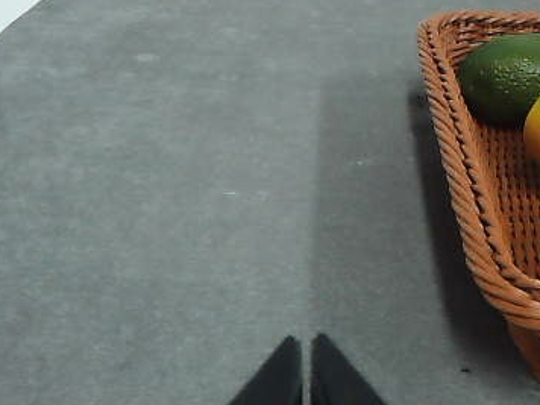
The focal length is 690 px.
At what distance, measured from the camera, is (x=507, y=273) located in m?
0.225

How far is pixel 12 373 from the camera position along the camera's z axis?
10.85 inches

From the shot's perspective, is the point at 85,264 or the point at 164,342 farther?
the point at 85,264

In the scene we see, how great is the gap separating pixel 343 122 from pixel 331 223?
0.369 ft

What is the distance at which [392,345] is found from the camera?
0.929 ft

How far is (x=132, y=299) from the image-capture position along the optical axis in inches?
12.19

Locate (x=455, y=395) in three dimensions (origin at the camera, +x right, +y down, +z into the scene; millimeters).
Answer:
(71, 74, 261)

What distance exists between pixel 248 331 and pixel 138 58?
31.0 centimetres

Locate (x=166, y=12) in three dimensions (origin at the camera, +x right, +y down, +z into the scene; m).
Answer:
(-0.095, -0.174, 0.634)

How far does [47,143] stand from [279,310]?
0.204 m

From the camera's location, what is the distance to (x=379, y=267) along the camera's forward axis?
1.065 feet

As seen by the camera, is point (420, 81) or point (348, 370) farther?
point (420, 81)

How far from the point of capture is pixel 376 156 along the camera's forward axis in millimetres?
410

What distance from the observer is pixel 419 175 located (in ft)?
1.282

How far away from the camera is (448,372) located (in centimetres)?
27.1

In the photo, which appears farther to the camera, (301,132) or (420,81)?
(420,81)

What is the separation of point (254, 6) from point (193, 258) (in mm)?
380

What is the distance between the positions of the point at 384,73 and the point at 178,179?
201 millimetres

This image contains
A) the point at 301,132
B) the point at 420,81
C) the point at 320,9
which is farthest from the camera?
the point at 320,9

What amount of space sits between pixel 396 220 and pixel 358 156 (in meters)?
0.068

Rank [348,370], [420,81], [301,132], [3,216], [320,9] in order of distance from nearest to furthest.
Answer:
[348,370]
[3,216]
[301,132]
[420,81]
[320,9]

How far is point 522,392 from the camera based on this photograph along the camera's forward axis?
0.262 metres

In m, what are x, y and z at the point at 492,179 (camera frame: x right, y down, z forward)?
(0.120, -0.012, 0.367)
